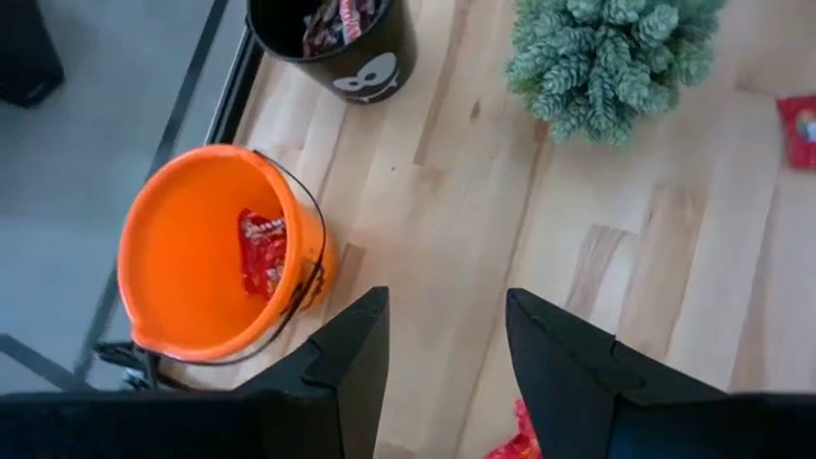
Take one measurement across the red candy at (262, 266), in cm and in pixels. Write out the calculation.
True span ~ 7.9 cm
Opposite edges: (262, 217), (262, 295)
Span in pixels = 295 - 217 = 78 px
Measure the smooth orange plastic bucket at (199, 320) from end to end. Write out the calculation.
True span ~ 16.7 cm
Opposite edges: (146, 348), (271, 165)
Span in pixels = sqrt((271 - 146)**2 + (348 - 165)**2) = 222 px
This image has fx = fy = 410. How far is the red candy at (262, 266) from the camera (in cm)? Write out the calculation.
Depth = focal length * true span / span in pixels = 410 * 7.9 / 78 = 41.5 cm
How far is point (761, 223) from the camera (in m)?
0.330
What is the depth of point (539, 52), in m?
0.286
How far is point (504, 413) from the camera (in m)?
0.362
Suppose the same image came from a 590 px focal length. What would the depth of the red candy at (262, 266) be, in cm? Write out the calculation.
Depth = focal length * true span / span in pixels = 590 * 7.9 / 78 = 59.8 cm
